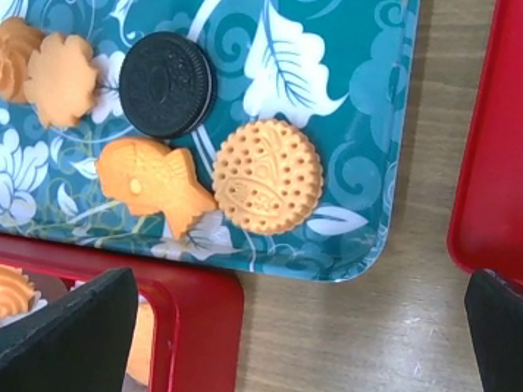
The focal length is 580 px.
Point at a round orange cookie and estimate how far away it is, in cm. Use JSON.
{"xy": [269, 172], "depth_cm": 23.8}
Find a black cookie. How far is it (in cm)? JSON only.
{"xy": [168, 80], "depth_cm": 25.0}
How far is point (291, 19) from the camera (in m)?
0.241
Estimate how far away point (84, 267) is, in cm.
23.2
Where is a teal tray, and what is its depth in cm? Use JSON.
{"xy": [306, 25], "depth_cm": 23.9}
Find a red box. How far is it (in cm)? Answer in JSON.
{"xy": [197, 304], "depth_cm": 22.7}
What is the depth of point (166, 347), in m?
0.214
